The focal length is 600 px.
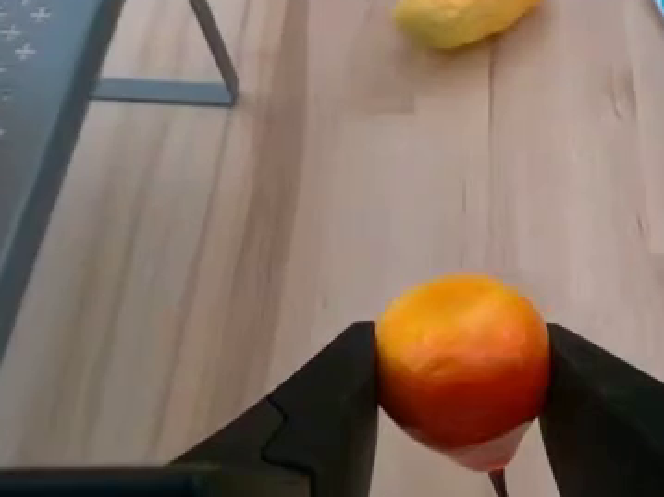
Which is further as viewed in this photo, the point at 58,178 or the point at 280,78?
the point at 280,78

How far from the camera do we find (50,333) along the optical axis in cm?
33.5

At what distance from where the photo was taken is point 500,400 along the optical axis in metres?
0.084

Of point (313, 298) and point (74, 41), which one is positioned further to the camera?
point (313, 298)

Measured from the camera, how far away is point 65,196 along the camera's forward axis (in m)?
0.369

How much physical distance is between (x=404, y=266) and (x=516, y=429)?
24.0 centimetres

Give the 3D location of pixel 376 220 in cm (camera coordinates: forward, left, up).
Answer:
(34.1, -2.6, 1.6)

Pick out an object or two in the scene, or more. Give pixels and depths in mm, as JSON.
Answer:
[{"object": "small orange fruit", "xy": [461, 359], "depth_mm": 84}]

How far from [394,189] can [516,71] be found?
0.380ft

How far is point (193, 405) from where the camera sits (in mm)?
310

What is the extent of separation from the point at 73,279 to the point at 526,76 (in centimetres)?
29.4

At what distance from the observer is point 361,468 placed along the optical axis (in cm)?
8.5

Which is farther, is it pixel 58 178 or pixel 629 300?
pixel 629 300

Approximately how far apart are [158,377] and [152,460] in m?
0.041

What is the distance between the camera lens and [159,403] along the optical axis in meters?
0.312

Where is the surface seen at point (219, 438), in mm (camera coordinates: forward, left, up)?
(67, 12, -21)

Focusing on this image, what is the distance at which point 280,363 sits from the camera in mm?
314

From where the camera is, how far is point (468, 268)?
323mm
